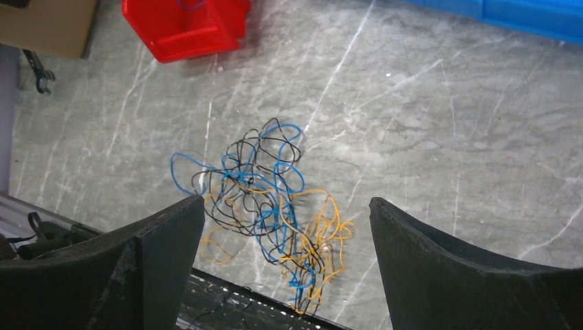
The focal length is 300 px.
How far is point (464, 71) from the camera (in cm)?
25.4
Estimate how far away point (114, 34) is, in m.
0.455
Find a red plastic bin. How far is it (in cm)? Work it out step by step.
Location: (183, 34)
Edge pixels: (135, 31), (245, 31)
Apparent span = 245 - 135 = 110 px
Physical span ≈ 12.6 cm
Depth = focal length × physical span / apparent span = 300 × 12.6 / 110 = 34.4 cm
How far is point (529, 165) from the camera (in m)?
0.234
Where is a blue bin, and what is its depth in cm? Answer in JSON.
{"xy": [545, 17], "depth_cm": 19.5}
